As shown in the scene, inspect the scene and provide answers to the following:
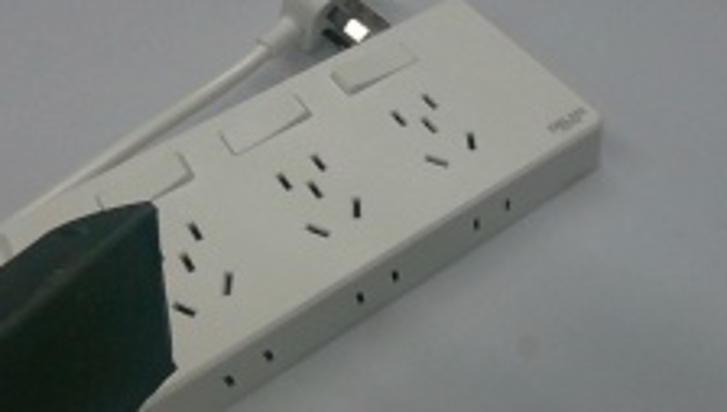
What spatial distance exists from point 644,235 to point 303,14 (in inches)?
6.02

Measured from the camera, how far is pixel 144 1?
34.2 cm

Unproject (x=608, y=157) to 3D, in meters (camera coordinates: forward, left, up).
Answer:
(0.247, -0.089, 0.018)

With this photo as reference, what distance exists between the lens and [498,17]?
0.300m

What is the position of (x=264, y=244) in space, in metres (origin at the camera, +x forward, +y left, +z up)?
(0.217, 0.029, -0.012)

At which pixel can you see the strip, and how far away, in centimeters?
(306, 206), 22.3 centimeters

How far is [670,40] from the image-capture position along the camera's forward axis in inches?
10.87

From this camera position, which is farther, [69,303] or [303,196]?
[303,196]

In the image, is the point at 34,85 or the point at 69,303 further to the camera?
the point at 34,85

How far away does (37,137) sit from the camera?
0.973 ft

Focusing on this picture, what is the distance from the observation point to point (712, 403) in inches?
7.52

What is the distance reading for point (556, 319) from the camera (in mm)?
214

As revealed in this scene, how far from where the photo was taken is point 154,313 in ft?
0.285

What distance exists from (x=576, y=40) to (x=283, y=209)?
14.6cm

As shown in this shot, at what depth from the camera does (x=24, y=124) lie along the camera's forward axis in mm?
302

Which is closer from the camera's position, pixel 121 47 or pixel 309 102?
pixel 309 102

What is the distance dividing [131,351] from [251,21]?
260 mm

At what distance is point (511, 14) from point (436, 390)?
0.563ft
